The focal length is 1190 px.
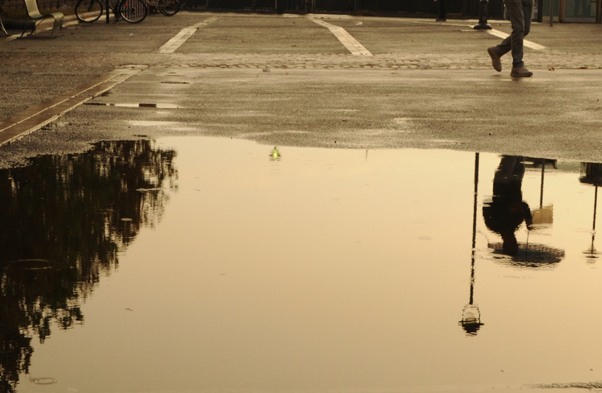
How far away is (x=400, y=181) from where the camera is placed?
6.80 m

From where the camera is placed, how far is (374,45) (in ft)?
76.5

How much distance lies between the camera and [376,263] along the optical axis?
15.5ft

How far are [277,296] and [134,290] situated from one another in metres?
0.52

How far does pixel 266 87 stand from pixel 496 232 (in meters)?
8.32

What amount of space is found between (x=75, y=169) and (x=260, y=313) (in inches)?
130

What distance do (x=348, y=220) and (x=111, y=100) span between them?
650cm

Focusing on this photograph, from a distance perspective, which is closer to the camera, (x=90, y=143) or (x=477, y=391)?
(x=477, y=391)

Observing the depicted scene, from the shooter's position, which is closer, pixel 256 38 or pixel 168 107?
pixel 168 107

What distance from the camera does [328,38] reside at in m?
25.4

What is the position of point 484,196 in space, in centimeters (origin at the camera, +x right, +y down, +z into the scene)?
(98, 0, 631)

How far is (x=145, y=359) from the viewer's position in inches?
137

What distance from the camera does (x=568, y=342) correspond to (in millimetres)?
3662

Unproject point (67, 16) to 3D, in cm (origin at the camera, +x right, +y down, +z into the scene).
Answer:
(-667, -512, 3433)

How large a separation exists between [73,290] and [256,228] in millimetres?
1362

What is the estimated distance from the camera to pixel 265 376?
3314mm

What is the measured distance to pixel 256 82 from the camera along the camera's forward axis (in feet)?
46.9

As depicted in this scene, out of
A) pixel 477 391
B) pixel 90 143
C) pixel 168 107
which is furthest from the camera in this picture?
pixel 168 107

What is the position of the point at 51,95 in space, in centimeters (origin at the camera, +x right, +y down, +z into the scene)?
(-253, -103, 1216)

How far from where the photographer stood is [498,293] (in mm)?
4245

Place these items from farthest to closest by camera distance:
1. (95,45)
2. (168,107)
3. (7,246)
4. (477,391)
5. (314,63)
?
(95,45)
(314,63)
(168,107)
(7,246)
(477,391)

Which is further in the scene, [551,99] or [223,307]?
[551,99]

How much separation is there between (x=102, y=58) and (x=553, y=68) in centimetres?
695
